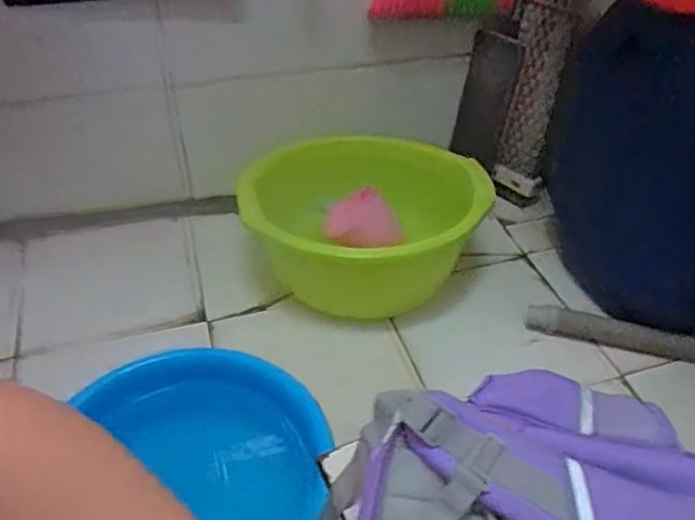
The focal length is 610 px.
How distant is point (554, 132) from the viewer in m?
1.149

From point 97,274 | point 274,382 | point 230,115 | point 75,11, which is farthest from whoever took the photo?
point 230,115

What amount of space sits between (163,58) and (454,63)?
577mm

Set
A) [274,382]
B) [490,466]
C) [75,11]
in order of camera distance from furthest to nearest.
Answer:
[75,11]
[274,382]
[490,466]

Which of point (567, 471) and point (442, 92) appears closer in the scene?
point (567, 471)

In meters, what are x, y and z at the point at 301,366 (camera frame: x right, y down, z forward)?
(-0.077, 0.177, 1.011)

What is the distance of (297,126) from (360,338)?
0.552 m

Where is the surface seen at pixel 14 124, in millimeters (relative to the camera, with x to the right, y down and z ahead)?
(-615, -250, 1120)

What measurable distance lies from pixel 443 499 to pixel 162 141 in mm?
1069

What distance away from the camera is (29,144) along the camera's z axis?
1.166 m

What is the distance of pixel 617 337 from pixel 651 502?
21.71 inches

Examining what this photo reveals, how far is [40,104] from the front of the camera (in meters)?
1.086

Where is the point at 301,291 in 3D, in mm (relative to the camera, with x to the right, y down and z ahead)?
(-79, 54, 1032)

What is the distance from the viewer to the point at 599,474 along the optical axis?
459 millimetres

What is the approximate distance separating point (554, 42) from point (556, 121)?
0.457ft

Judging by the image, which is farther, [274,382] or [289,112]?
[289,112]

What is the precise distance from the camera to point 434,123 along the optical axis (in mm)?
1393

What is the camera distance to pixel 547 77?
110.3cm

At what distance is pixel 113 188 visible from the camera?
1.397m

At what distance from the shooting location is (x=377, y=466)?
0.489m

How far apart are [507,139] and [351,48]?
0.354 meters

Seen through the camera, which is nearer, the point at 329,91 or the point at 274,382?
the point at 274,382

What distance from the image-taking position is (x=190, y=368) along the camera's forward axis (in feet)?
2.568
